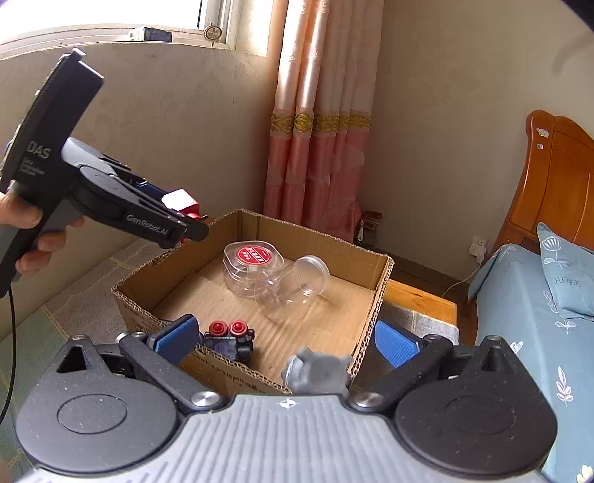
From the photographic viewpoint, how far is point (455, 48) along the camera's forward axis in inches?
30.68

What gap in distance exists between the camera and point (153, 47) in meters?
0.323

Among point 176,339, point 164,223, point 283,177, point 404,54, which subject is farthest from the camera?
point 404,54

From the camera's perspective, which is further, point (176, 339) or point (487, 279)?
point (487, 279)

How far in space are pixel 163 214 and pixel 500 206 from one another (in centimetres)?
138.3

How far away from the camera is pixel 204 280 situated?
368mm

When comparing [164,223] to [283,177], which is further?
[283,177]

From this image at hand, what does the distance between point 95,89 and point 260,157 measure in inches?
27.51

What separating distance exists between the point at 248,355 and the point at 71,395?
0.232 meters

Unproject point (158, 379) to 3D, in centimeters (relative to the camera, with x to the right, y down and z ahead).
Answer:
(-3.4, 3.3, 6.2)

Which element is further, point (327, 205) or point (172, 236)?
point (327, 205)

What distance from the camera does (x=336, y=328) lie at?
0.330m

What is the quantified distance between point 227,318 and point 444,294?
1284 millimetres

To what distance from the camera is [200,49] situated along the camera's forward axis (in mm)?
412

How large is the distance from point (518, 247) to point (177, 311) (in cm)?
121.8

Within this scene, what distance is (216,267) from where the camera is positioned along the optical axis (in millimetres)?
402

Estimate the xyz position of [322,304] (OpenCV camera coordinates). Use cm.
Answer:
(4.5, 6.7, 36.3)

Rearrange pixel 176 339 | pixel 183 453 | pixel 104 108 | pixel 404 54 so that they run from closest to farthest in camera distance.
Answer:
pixel 183 453
pixel 176 339
pixel 104 108
pixel 404 54

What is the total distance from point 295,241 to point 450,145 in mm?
1044

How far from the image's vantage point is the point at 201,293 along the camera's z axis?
0.348m

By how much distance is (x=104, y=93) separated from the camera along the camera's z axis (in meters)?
0.293

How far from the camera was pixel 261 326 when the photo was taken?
1.047 feet

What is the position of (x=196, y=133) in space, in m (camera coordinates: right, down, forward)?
(-0.192, -0.251, 0.512)
